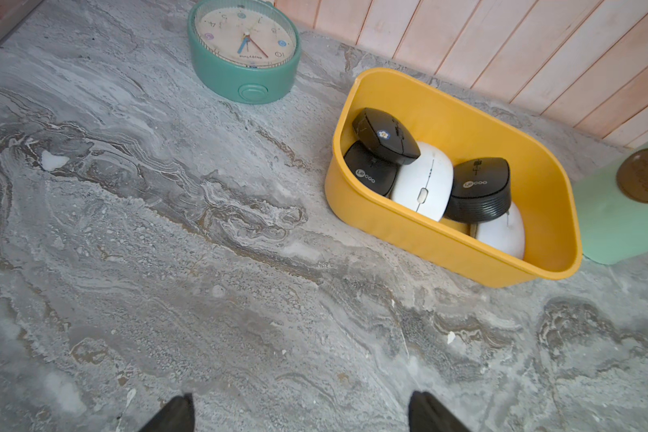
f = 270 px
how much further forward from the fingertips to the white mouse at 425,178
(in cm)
Estimated 21.4 cm.
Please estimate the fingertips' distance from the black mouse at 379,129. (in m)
About 0.234 m from the black mouse at 379,129.
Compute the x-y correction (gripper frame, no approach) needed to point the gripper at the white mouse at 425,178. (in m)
In the gripper's own frame, pointing the fingers straight at the white mouse at 425,178 calls for a shift of 0.126 m to the right and 0.023 m up.
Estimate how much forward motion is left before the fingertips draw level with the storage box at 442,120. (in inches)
The storage box at 442,120 is 10.6 in ahead.
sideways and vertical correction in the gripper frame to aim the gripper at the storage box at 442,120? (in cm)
The sideways and vertical offset from the gripper's axis to the storage box at 442,120 is 15.7 cm to the right and 7.0 cm up.
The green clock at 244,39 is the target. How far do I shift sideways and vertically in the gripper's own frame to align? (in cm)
It's 6.2 cm to the left and 14.6 cm up in the gripper's frame.
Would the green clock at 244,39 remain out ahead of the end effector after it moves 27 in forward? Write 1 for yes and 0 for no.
0
